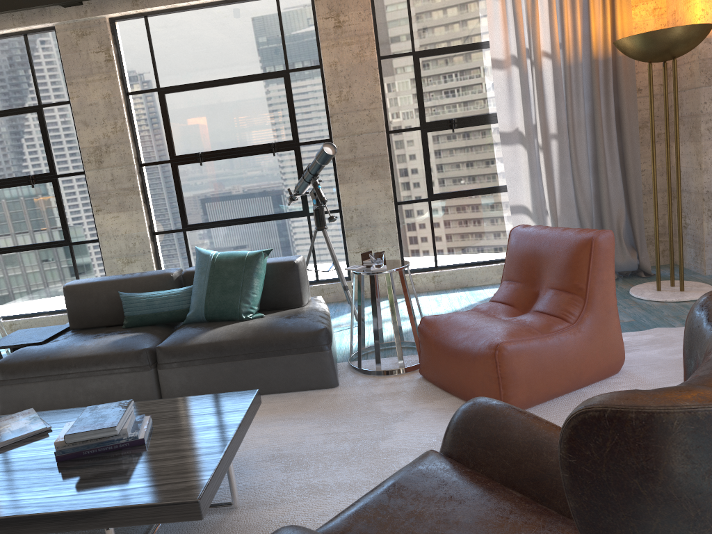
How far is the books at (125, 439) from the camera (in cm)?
239.0
